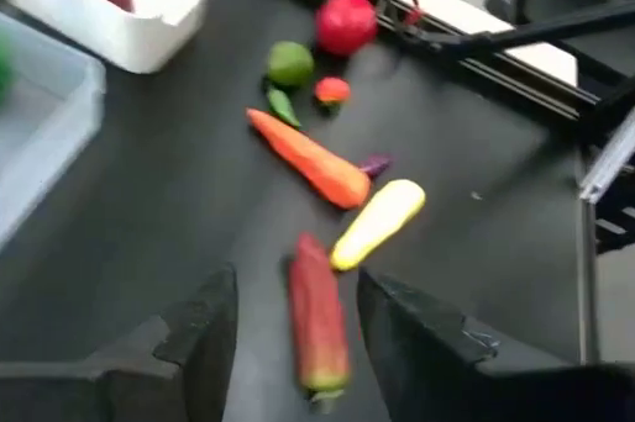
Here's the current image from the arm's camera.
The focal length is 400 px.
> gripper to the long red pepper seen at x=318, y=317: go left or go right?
Confirmed: right.
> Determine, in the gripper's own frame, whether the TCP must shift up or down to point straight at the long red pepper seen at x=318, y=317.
Move the gripper down.
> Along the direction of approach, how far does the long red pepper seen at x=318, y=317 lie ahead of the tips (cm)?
The long red pepper seen at x=318, y=317: 17.7 centimeters.
